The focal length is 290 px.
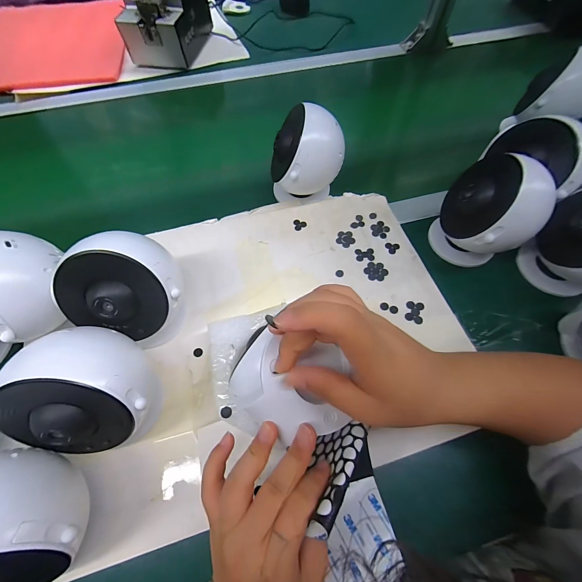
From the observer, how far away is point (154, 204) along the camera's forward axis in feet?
4.04

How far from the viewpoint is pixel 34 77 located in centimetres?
56.7

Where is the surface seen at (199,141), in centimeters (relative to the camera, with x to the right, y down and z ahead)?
(-36.6, -59.3, 113.9)

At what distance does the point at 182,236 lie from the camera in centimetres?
38.7

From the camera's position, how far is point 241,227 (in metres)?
0.40

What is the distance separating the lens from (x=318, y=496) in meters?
0.18

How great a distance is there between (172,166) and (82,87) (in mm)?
603

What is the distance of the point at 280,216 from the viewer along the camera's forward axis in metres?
0.41

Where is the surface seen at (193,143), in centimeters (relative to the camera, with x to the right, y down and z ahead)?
(-38.6, -58.6, 113.6)

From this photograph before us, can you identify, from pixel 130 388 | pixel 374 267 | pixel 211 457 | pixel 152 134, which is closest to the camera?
pixel 211 457

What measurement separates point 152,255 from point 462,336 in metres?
0.35

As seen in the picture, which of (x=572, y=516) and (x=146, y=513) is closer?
(x=572, y=516)

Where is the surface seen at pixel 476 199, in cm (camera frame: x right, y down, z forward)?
(20.8, -10.2, 32.2)

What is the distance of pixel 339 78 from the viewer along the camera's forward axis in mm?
1043

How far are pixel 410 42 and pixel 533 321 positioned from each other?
674 mm

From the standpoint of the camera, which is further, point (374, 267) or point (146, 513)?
point (374, 267)

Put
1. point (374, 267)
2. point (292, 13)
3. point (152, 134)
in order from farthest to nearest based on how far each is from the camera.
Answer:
point (152, 134), point (292, 13), point (374, 267)

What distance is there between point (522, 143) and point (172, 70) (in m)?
0.67

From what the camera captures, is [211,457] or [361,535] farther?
[361,535]

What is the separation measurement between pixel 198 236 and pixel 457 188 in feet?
1.09

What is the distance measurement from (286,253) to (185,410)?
0.22 metres

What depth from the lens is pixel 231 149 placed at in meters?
1.18

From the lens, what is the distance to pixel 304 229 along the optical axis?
0.41 m
